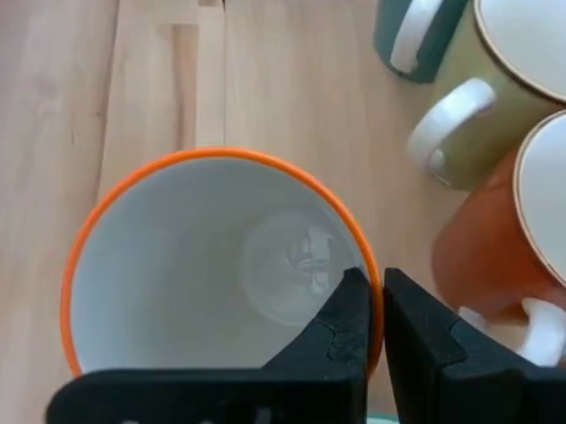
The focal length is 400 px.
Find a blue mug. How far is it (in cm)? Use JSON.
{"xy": [418, 17], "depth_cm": 22.0}
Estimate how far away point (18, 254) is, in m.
0.372
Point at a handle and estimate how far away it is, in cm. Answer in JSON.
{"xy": [472, 97], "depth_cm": 19.3}
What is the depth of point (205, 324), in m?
0.138
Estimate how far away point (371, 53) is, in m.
0.320
